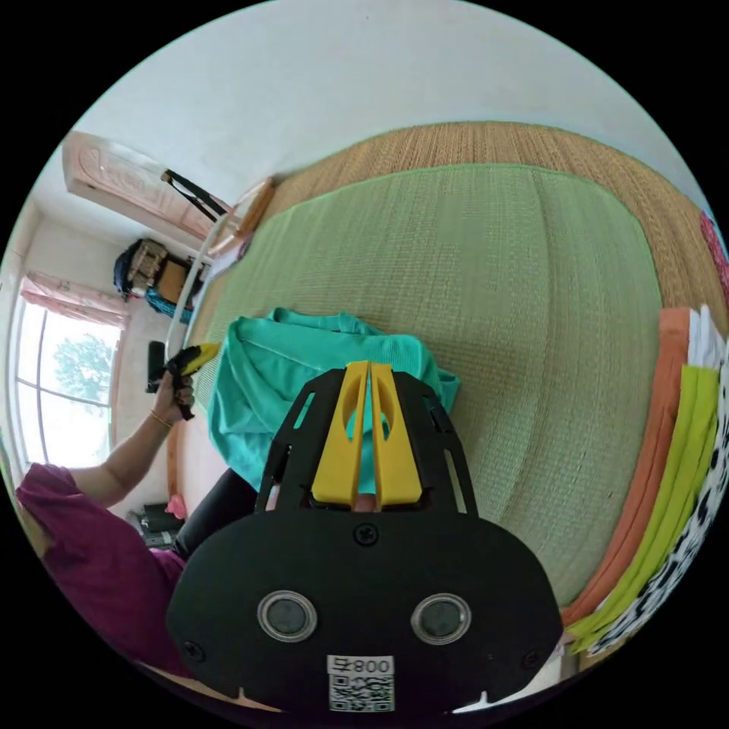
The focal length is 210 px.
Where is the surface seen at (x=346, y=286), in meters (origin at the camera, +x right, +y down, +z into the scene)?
(-0.046, -0.183, 0.450)

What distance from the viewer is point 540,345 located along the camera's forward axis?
24.3cm

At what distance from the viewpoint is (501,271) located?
0.29 m

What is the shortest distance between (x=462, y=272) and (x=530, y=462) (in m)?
0.31

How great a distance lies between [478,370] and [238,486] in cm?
64.7

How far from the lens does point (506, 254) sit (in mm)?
285

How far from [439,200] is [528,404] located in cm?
44.7

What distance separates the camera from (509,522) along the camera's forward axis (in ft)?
0.69

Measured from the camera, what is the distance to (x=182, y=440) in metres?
2.65

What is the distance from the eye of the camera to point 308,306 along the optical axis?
1.644ft

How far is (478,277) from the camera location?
1.008 ft

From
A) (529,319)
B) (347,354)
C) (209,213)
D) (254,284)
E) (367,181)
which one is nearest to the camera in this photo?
(529,319)

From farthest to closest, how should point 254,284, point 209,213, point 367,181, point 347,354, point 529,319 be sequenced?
point 209,213 → point 254,284 → point 367,181 → point 347,354 → point 529,319

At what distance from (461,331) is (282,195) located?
1056 millimetres

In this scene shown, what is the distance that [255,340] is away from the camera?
534 millimetres

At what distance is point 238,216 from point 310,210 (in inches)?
24.33

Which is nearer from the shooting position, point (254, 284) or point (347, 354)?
point (347, 354)

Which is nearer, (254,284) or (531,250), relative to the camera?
(531,250)

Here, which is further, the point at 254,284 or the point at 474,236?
the point at 254,284

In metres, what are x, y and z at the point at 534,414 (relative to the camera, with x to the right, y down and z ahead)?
(0.227, 0.060, 0.232)

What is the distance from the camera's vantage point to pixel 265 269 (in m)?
0.67

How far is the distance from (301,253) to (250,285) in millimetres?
283

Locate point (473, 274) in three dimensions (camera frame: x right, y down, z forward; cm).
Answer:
(17.9, -16.0, 31.3)
